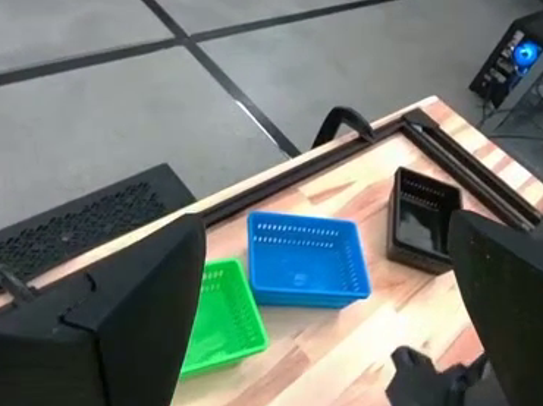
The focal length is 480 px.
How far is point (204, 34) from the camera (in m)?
2.58
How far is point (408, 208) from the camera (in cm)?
80.2
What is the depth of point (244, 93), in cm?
232.9
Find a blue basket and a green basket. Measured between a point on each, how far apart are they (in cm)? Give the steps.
Blue basket: at (305, 255), depth ≈ 67.3 cm
Green basket: at (228, 331), depth ≈ 57.2 cm
Gap in the image plane ≈ 12.1 cm
Depth gap = 67.3 − 57.2 = 10.1 cm
Total distance = √(gap in the image plane² + depth gap²) = √(12.1² + 10.1²) = 15.8 cm
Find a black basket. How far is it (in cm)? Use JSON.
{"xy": [423, 200], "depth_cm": 80.9}
